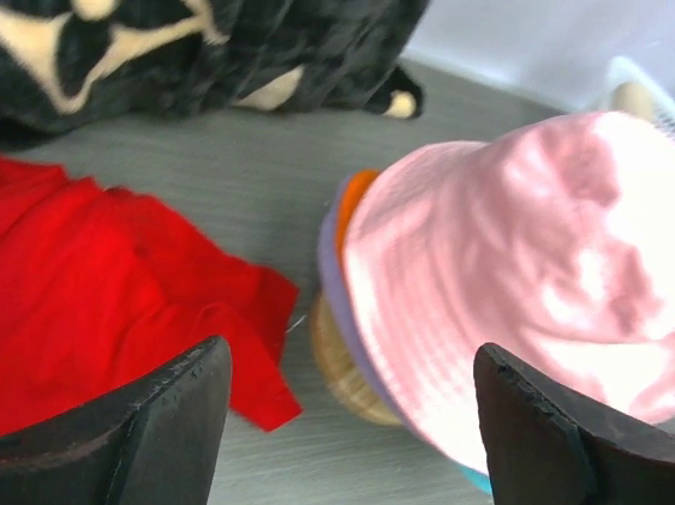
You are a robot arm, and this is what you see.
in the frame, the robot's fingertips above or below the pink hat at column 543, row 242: below
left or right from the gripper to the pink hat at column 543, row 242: right
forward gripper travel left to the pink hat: 3in
